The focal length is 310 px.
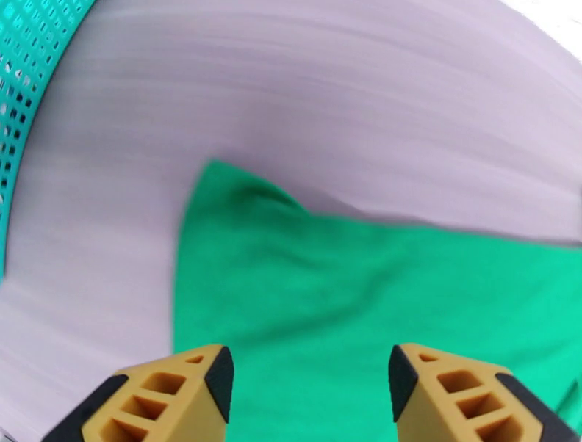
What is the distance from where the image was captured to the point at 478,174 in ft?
0.58

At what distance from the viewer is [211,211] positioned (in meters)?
0.15

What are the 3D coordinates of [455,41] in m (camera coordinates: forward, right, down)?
(0.181, 0.127, -0.140)

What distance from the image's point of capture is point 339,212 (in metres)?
0.16

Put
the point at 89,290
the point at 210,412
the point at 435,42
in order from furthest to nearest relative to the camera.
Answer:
the point at 435,42, the point at 89,290, the point at 210,412

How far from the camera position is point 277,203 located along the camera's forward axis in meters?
0.16

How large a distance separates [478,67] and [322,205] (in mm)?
172

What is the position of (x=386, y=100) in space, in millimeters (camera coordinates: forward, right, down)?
(170, 58, -72)

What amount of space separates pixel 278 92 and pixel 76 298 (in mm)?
170

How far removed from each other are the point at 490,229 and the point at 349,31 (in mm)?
163

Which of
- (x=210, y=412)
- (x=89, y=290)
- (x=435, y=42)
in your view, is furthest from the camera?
(x=435, y=42)

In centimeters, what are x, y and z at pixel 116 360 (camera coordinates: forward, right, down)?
(14.6, -10.5, 8.3)

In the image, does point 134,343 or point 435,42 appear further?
point 435,42

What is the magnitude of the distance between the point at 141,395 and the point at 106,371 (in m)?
0.13

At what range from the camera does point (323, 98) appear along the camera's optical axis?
0.17 metres

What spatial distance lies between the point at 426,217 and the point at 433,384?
125 millimetres

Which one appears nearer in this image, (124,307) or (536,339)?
(124,307)

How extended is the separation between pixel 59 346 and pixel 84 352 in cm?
2.2

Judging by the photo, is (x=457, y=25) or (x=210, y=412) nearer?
(x=210, y=412)

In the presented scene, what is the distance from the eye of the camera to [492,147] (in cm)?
18.0

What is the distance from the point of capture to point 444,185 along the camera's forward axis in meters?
0.17

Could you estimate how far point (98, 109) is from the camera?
14.8 cm

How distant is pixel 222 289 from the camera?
0.15 m
